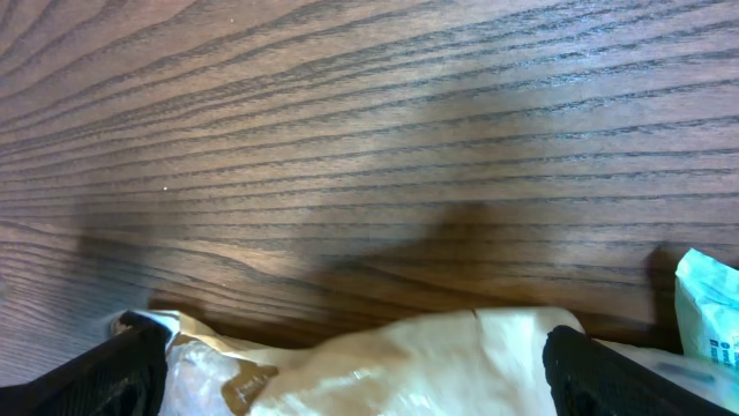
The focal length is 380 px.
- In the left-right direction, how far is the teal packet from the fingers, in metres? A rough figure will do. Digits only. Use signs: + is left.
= -0.09
